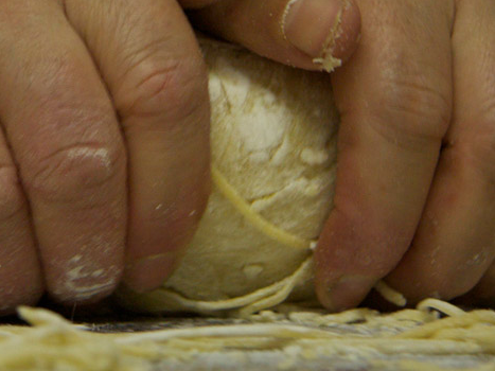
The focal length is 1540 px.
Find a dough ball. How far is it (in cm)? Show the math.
Position in the image: (257, 189)
Endpoints: (226, 307), (286, 67)
Size in the image = √((286 − 226)² + (307 − 67)²) = 247 px
Real size ≈ 5.5 cm
Distance from the camera = focal length × real size ÷ size in the image = 1540 × 5.5 ÷ 247 = 34.3 cm
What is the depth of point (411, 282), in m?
0.343
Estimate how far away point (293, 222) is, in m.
0.343
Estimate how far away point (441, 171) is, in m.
0.336
